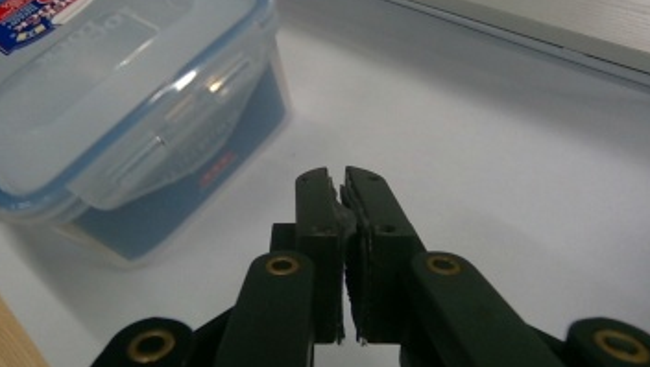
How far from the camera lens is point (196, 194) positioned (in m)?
0.178

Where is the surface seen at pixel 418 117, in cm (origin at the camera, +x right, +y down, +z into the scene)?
(4.4, -3.2, 19.4)

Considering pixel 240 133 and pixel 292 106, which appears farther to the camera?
pixel 292 106

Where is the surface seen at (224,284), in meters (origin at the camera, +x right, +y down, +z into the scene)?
(-0.042, 0.042, 0.164)

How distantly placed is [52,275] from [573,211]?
8.78 inches

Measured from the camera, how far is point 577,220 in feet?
0.521

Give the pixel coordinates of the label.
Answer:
[36, 6]

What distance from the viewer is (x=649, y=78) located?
0.592 feet

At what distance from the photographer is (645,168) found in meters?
0.166

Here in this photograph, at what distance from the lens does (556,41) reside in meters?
0.193

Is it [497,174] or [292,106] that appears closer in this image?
[497,174]

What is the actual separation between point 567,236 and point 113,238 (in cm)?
17.5

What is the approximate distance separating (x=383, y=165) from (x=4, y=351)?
0.590ft

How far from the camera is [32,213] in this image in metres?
0.114

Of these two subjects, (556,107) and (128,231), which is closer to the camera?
(128,231)

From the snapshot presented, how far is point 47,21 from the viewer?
6.35 inches

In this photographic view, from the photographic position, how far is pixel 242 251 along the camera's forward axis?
170 millimetres

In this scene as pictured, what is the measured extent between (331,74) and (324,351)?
0.453 feet
